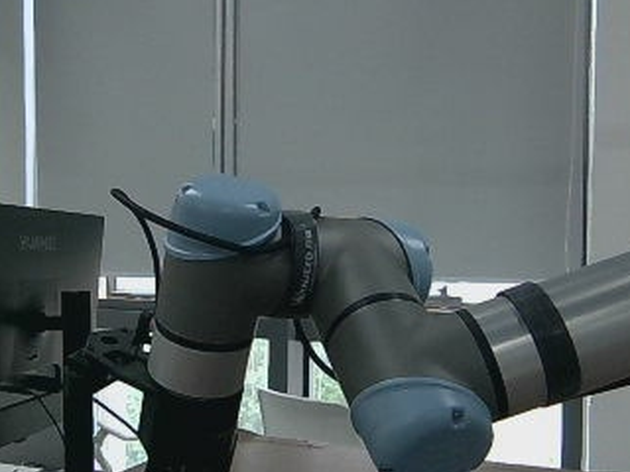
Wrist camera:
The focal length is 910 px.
Compare the depth of the spot at [24, 382] and the spot at [501, 174]; which is closer to the camera?
the spot at [24, 382]
What's the camera depth reading for the spot at [611, 272]? (Unit: mm)
572 mm
Checking: how far is the spot at [223, 36] from my camera right now? (Unit: mm)
1433 mm
The spot at [229, 459] is how far from the camera? (Unit: mm)
693 mm
